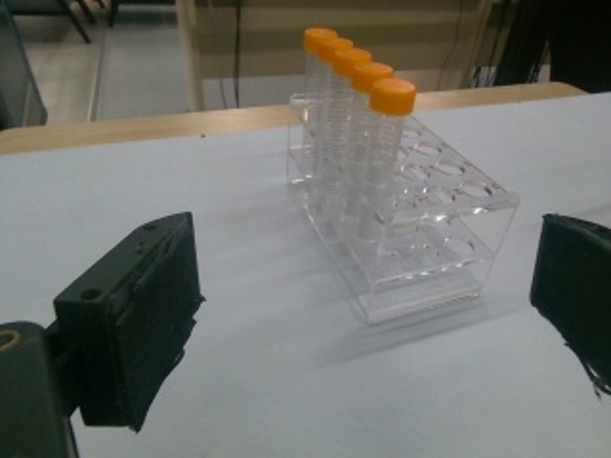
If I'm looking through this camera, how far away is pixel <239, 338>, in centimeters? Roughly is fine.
22 cm
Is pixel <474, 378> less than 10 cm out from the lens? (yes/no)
no
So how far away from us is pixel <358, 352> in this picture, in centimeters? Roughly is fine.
22 cm
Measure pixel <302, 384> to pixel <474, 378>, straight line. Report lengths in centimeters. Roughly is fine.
9 cm
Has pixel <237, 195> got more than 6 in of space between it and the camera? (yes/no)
yes
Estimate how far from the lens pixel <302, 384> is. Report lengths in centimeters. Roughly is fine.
20 cm
